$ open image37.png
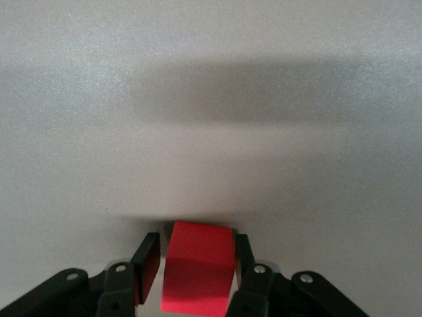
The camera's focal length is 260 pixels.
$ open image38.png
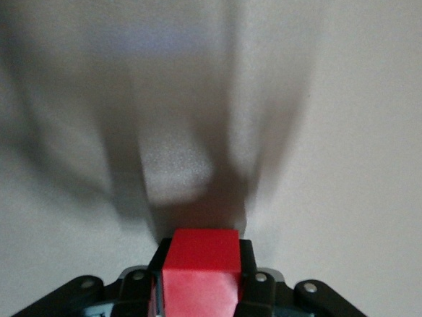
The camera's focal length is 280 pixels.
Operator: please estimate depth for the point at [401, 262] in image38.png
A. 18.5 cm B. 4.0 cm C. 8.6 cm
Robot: A. 18.5 cm
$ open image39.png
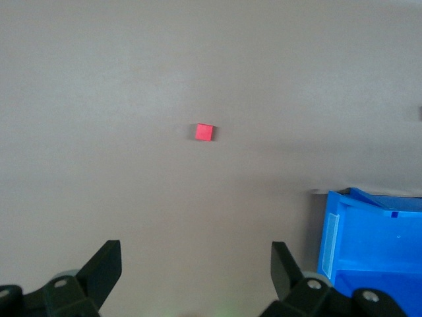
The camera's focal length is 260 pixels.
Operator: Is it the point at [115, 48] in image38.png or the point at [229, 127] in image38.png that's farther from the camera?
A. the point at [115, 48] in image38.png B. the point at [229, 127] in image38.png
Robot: B. the point at [229, 127] in image38.png
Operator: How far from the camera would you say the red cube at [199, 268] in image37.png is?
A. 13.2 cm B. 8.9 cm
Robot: A. 13.2 cm
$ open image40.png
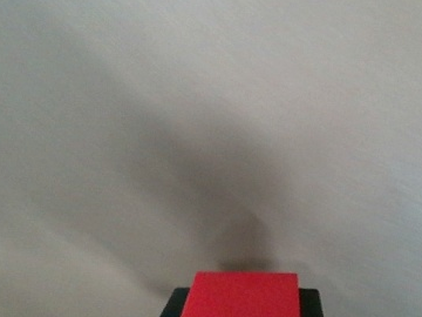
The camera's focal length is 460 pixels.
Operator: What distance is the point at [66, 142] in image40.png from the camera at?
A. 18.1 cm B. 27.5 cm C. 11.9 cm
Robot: A. 18.1 cm
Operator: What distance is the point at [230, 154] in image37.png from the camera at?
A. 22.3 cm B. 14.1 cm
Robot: B. 14.1 cm
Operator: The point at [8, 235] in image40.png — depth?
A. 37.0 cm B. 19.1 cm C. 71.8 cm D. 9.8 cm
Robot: B. 19.1 cm
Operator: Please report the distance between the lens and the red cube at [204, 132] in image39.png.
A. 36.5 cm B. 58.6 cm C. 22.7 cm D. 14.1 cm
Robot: B. 58.6 cm
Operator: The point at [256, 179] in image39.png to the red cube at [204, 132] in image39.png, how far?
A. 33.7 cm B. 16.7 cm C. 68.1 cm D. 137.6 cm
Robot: B. 16.7 cm
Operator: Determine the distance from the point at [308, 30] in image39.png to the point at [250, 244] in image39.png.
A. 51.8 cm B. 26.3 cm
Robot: A. 51.8 cm
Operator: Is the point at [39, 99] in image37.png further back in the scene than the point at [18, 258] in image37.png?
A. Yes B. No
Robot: B. No
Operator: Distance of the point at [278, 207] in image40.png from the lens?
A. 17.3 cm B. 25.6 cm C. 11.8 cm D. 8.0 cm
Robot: A. 17.3 cm
